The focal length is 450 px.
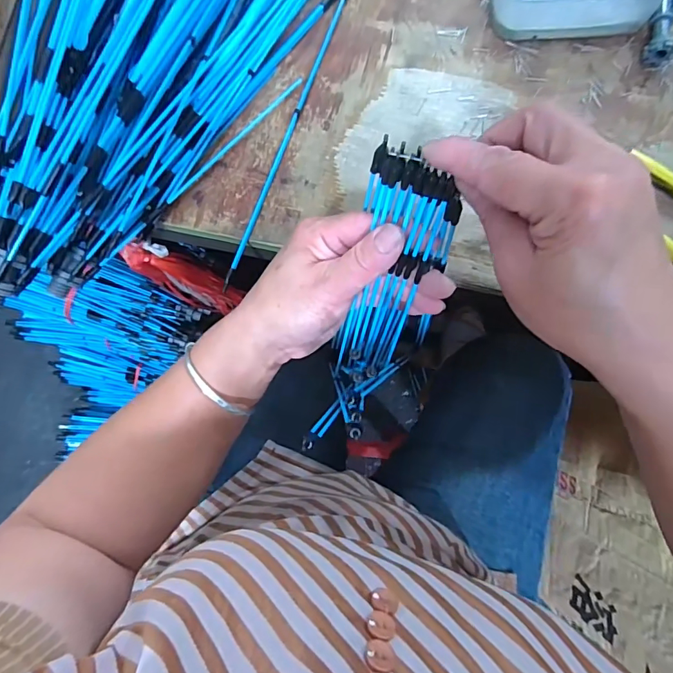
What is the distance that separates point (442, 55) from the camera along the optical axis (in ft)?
1.114

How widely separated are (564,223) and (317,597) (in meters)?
0.183

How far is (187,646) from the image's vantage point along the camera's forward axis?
17.0 cm

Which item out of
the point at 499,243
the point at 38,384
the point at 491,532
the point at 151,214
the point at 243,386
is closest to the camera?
the point at 499,243

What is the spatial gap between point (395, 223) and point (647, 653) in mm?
561

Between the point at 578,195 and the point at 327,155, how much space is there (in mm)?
223

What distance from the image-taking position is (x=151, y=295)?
684 mm

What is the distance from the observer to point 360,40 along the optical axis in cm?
34.4

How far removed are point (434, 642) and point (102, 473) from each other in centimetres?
20.1

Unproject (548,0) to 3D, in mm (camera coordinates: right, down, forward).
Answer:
(160, -255, 327)

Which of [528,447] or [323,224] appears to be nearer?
[323,224]

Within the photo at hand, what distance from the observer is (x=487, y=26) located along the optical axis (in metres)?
0.342

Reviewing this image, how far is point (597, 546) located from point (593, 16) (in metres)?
0.599

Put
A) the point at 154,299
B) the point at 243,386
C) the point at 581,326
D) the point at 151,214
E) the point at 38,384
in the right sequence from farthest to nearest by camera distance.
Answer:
1. the point at 38,384
2. the point at 154,299
3. the point at 151,214
4. the point at 243,386
5. the point at 581,326

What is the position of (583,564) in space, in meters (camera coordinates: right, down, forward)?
(0.333, 0.305, 0.617)

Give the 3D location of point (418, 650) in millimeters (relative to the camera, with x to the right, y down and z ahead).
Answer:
(33, 127, 189)

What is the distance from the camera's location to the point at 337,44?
0.344 meters

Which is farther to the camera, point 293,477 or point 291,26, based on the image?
point 293,477

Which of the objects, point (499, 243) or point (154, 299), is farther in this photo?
point (154, 299)

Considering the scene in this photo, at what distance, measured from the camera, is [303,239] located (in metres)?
0.253

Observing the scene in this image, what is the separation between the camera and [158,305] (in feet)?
2.257

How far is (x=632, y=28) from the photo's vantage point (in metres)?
0.330

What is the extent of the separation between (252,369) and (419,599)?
0.149 meters
